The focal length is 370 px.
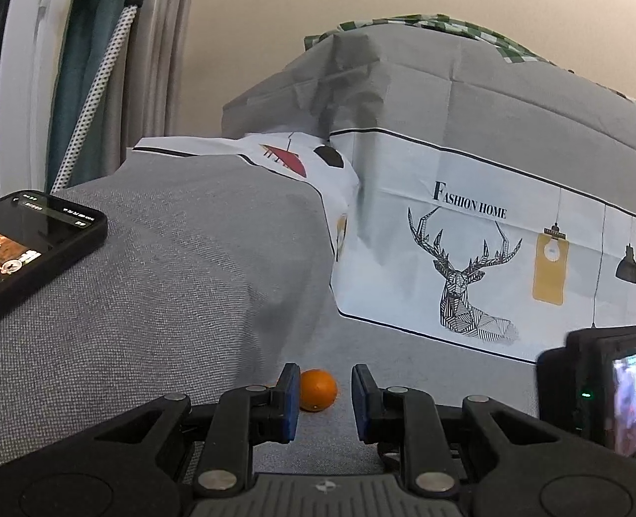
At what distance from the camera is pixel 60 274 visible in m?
0.138

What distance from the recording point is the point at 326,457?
0.869 feet

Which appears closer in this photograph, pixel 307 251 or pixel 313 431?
pixel 313 431

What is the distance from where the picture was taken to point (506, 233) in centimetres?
53.2

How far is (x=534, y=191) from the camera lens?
52.4 centimetres

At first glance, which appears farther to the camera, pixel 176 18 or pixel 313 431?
pixel 176 18

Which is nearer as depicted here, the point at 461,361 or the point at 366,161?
the point at 461,361

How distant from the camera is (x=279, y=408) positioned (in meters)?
0.105

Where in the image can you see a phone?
[6, 259]

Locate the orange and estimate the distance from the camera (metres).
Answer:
(318, 389), 0.299 metres

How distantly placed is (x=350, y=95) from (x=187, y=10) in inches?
21.36

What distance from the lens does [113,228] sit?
0.594 feet

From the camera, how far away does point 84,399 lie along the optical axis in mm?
111

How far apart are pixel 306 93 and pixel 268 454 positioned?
0.605 m

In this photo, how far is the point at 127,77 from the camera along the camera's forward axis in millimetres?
576

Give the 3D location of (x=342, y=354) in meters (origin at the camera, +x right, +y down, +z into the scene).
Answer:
(0.026, 0.102, 0.387)

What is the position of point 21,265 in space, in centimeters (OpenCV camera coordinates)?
(-12.5, 0.1, 11.9)

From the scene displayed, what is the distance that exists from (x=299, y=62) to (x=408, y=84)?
209 mm

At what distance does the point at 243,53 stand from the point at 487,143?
1.909 ft
